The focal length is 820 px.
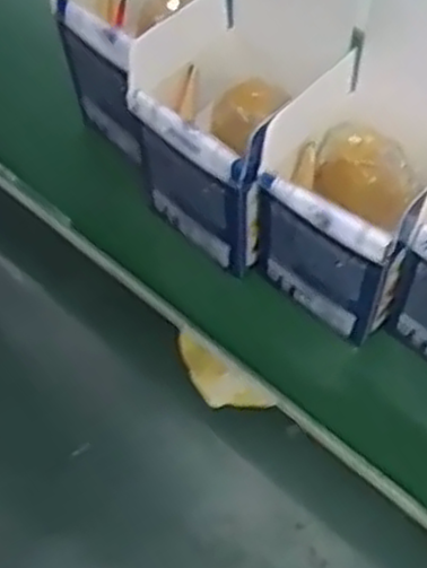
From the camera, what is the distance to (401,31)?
410 mm

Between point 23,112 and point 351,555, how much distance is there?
1.422 ft

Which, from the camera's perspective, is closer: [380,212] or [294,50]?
[380,212]

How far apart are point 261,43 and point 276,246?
127 mm

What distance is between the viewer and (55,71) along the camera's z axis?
0.657 meters

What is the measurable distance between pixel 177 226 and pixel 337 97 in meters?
0.132

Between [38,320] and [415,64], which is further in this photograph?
[38,320]

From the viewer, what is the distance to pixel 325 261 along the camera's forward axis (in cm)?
43.4

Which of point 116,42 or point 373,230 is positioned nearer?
point 373,230

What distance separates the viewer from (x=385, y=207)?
439 millimetres

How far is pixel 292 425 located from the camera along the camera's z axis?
45.6 centimetres

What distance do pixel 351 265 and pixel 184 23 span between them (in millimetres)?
157

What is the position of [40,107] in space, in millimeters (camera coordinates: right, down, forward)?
(-134, -136, 663)

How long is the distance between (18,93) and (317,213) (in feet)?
1.128

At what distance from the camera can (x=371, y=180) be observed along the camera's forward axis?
17.02 inches

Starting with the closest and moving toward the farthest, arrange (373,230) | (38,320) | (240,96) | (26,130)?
1. (373,230)
2. (240,96)
3. (38,320)
4. (26,130)

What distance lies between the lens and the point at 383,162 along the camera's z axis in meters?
0.428

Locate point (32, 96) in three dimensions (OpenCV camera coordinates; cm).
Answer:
(-14.0, -14.5, 66.6)

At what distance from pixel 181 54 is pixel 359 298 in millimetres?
166

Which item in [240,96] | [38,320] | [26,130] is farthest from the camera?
[26,130]

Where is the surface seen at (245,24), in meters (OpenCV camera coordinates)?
(0.019, -0.151, 0.490)

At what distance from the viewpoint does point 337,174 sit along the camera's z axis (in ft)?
1.456

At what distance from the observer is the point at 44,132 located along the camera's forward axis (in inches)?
26.03
